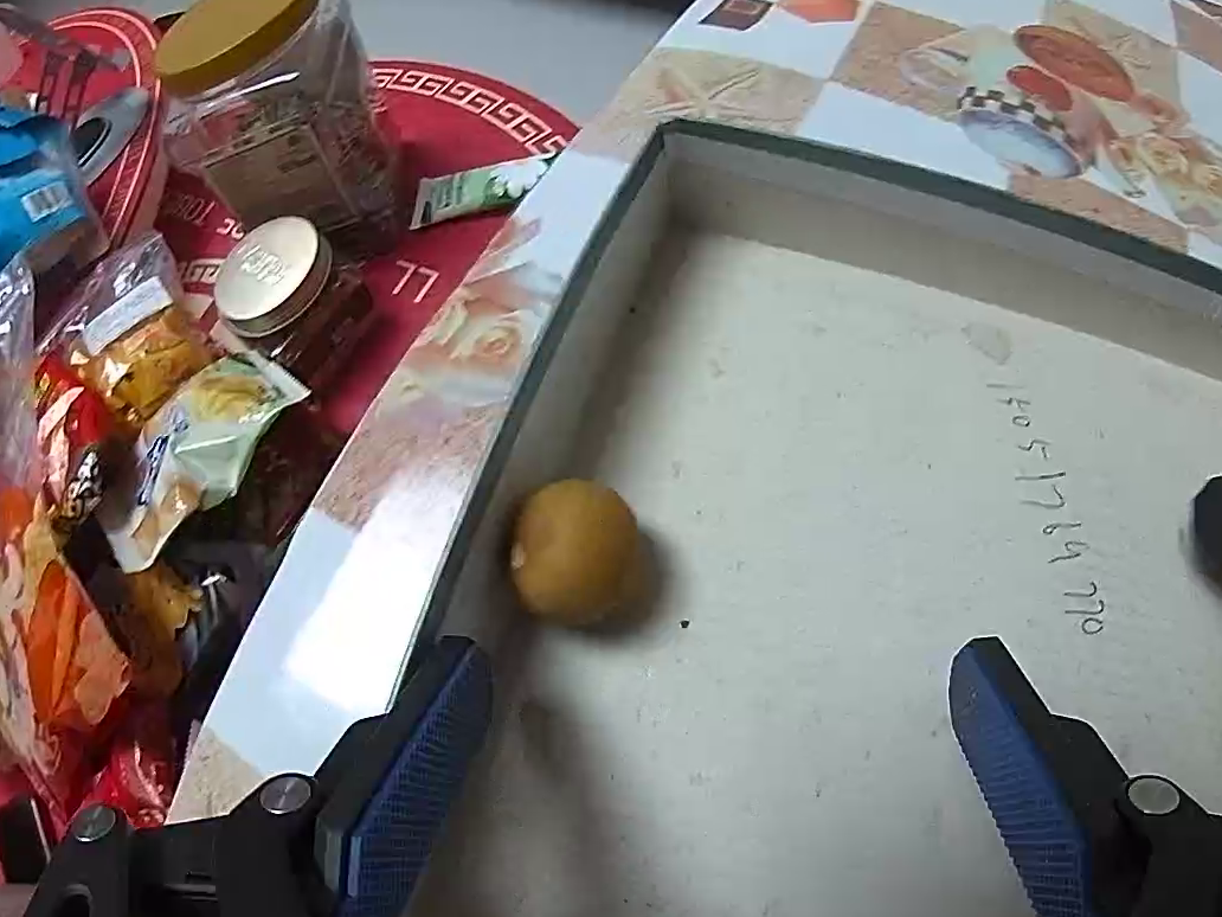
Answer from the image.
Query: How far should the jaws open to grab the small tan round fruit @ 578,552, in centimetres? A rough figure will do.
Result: The small tan round fruit @ 578,552 is approximately 3 centimetres in width.
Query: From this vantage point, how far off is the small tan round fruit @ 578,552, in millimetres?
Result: The estimated depth of the small tan round fruit @ 578,552 from the camera is 128 millimetres.
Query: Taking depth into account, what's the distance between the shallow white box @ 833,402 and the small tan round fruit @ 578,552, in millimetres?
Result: The segment joining the shallow white box @ 833,402 and the small tan round fruit @ 578,552 has a length of 70 millimetres.
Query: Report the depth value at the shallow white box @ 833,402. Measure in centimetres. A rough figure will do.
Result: The depth of the shallow white box @ 833,402 is 17 centimetres.
